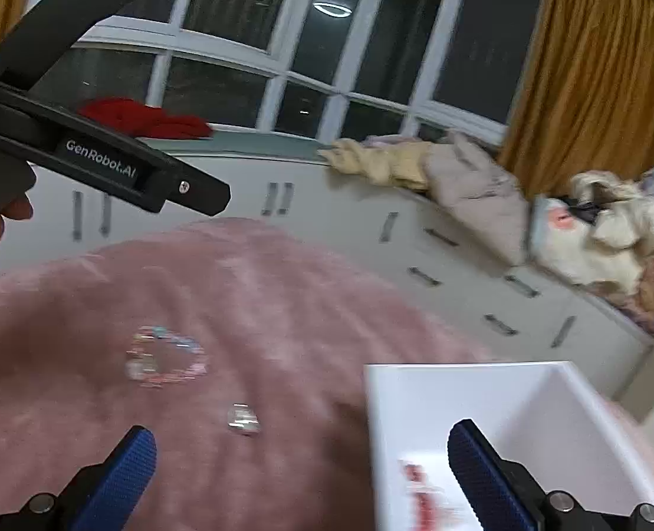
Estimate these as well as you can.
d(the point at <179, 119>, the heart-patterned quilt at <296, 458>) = Not in this picture
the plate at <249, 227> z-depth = Not in frame
